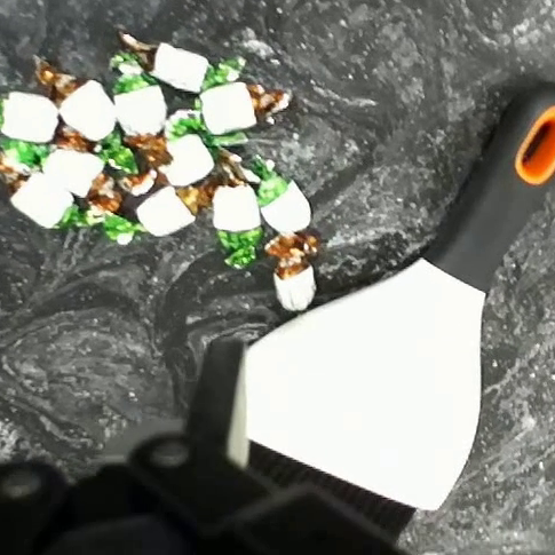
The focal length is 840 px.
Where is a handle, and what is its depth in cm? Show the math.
Position in the image: (542, 121)
Endpoints: (478, 164), (541, 200)
Size in the image = √((541 − 478)² + (200 − 164)²) = 73 px
Real size ≈ 3.4 cm
Depth = focal length × real size ÷ size in the image = 840 × 3.4 ÷ 73 = 39.1 cm
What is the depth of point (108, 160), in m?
0.374
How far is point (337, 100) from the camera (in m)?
0.382
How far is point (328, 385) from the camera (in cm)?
42.2
